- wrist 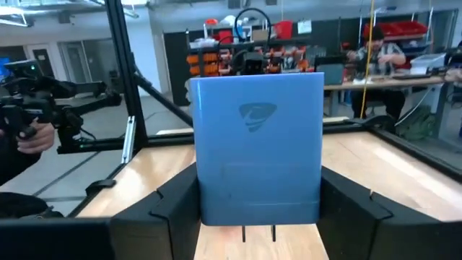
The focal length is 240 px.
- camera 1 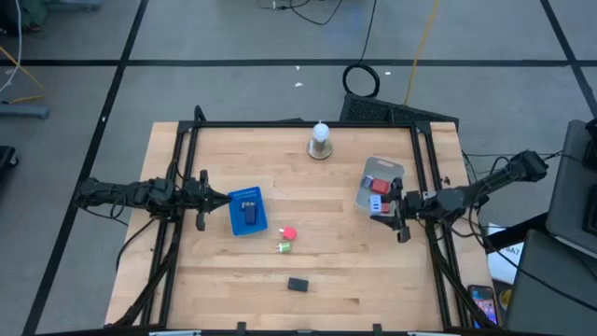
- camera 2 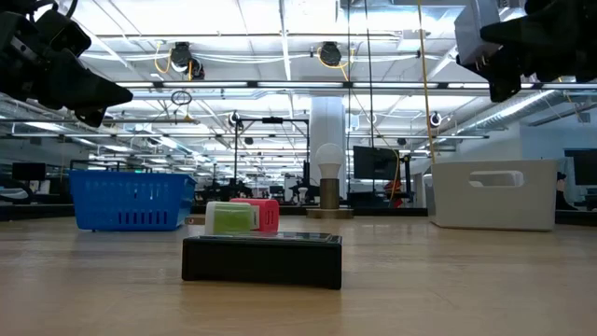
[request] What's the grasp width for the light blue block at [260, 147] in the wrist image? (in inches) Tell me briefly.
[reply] Close to 1.8 inches.
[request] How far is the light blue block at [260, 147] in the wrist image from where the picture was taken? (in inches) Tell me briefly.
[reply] Depth: 3.2 inches.
